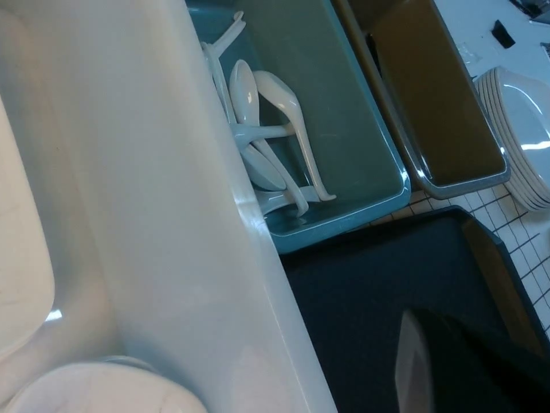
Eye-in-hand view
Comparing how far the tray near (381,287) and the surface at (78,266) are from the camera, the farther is the tray near (381,287).
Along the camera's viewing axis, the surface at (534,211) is 89 cm out.
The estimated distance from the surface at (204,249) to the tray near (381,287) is 31 cm.
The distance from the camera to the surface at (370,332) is 52 cm.
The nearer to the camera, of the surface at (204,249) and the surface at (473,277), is the surface at (204,249).
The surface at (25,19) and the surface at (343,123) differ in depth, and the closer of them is the surface at (25,19).
